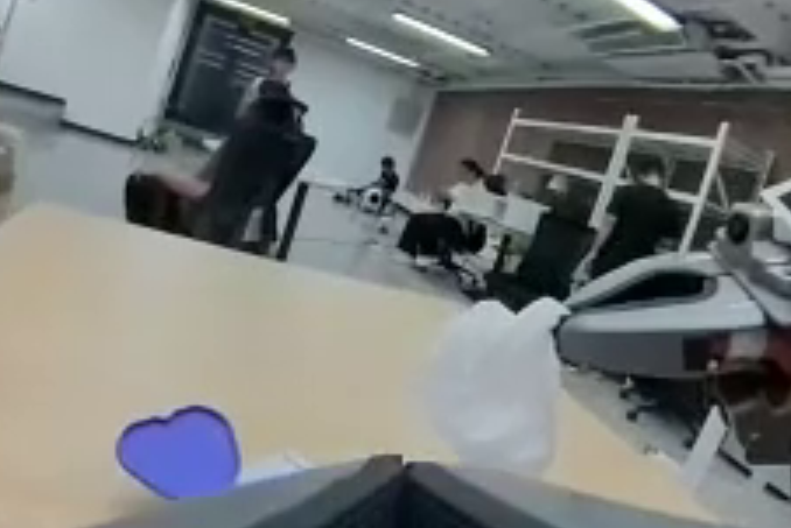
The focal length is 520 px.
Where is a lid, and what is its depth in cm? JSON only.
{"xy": [180, 452], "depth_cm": 37.1}
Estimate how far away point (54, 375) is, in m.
0.47
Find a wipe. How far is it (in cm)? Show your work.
Location: (498, 386)
Endpoints: (421, 376), (561, 388)
Size in pixels = sqrt((561 - 421)**2 + (388 - 376)**2) = 141 px
Real size ~ 7.6 cm
Depth = focal length * real size / size in pixels = 520 * 7.6 / 141 = 28.0 cm
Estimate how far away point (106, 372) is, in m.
0.52
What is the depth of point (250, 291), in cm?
93.3
